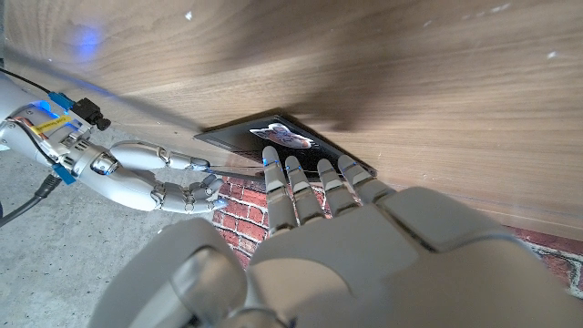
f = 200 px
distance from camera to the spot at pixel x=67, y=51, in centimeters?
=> Roughly 21.0 centimeters from the viewpoint.
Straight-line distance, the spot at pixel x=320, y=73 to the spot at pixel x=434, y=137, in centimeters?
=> That's roughly 11.6 centimeters.
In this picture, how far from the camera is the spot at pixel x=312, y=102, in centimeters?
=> 17.3 centimeters or so.
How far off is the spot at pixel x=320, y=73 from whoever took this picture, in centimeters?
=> The depth is 13.3 centimeters.
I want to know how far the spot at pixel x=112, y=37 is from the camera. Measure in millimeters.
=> The depth is 161 millimeters.
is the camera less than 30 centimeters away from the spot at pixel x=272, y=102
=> Yes.
